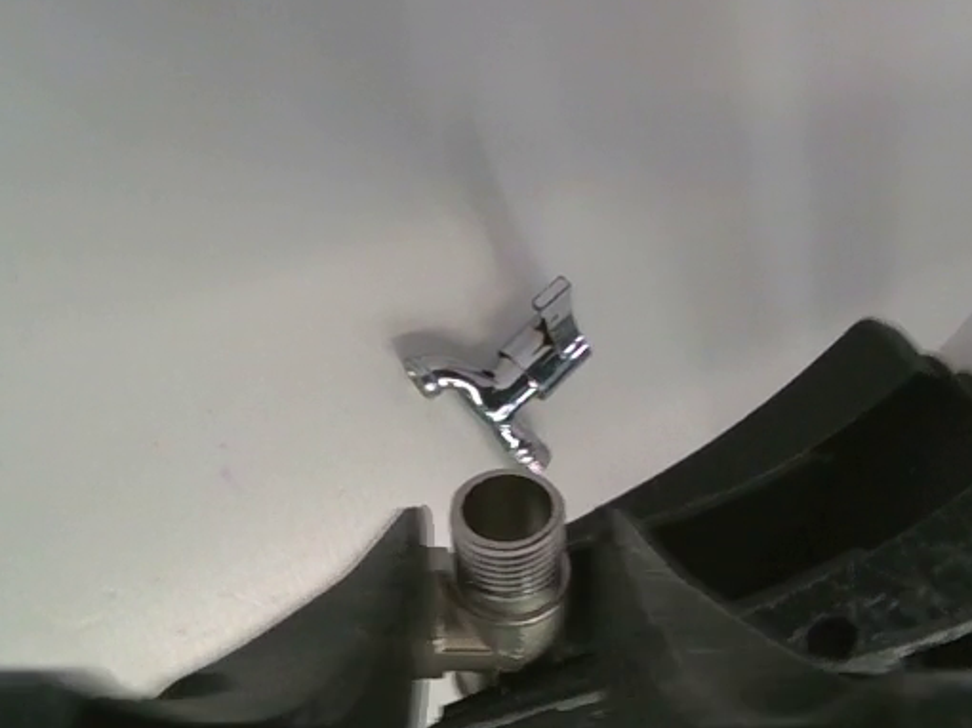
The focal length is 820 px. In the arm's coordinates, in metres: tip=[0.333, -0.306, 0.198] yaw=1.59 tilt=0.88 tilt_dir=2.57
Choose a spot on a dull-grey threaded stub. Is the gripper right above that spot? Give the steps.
Dull-grey threaded stub: at (507, 561)
Where the gripper would land: (514, 525)
Gap right in the image ≈ -0.009 m
Gap up in the image ≈ -0.002 m
Image right, in the arm's axes = (cos(yaw), sin(yaw)) = (cos(1.59), sin(1.59)) = (-0.019, 1.000)
Image up, in the arm's axes = (-sin(yaw), cos(yaw)) = (-1.000, -0.019)
Move = gap right × image right + gap up × image up = -0.009 × (-0.019, 1.000) + (-0.002) × (-1.000, -0.019) = (0.002, -0.009) m
Goal = tip + move = (0.333, -0.306) + (0.002, -0.009) = (0.335, -0.315) m
Length of the move = √(0.002² + (-0.009)²) = 0.009 m
Lined up (within 0.02 m)? 0.009 < 0.02, so yes
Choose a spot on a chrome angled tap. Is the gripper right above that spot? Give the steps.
Chrome angled tap: at (502, 368)
Where the gripper would land: (514, 525)
Gap right in the image ≈ 0.104 m
Gap up in the image ≈ 0.006 m
Image right, in the arm's axes = (cos(yaw), sin(yaw)) = (cos(1.59), sin(1.59)) = (-0.019, 1.000)
Image up, in the arm's axes = (-sin(yaw), cos(yaw)) = (-1.000, -0.019)
Move = gap right × image right + gap up × image up = 0.104 × (-0.019, 1.000) + 0.006 × (-1.000, -0.019) = (-0.008, 0.104) m
Goal = tip + move = (0.333, -0.306) + (-0.008, 0.104) = (0.325, -0.202) m
Length of the move = √((-0.008)² + 0.104²) = 0.104 m
Lined up (within 0.02 m)? 0.104 ≥ 0.02, so no
